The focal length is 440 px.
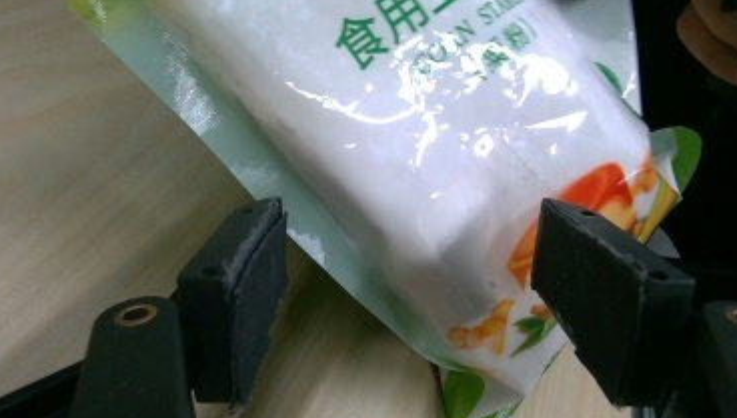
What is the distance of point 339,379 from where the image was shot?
0.14 m

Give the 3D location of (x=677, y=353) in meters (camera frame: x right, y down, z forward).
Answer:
(0.047, 0.022, 0.066)

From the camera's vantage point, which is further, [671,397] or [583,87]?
[583,87]

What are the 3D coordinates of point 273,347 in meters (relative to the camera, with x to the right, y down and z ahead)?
(-0.029, 0.042, 0.131)

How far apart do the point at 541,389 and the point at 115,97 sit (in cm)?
19.1

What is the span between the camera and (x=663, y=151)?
0.395 feet

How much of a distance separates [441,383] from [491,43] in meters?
0.11

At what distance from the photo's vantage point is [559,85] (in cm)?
11.1

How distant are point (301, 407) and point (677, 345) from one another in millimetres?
98

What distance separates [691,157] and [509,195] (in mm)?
69

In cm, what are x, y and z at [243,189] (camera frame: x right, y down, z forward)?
(-4.4, -0.7, 15.4)

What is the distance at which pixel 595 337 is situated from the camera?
0.07m

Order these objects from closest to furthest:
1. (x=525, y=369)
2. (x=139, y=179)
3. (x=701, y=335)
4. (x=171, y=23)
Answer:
(x=701, y=335) → (x=171, y=23) → (x=525, y=369) → (x=139, y=179)

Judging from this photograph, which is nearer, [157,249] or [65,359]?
[65,359]

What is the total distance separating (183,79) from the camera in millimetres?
95

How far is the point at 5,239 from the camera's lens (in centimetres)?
11.3

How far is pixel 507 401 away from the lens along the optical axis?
0.421 feet

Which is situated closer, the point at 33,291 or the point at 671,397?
the point at 671,397

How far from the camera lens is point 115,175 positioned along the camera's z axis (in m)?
0.14

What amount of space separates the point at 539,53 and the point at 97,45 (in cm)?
14.9

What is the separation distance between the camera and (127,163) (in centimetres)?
13.9

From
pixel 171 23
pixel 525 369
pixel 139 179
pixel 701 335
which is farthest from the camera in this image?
pixel 139 179

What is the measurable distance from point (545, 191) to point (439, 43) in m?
0.04
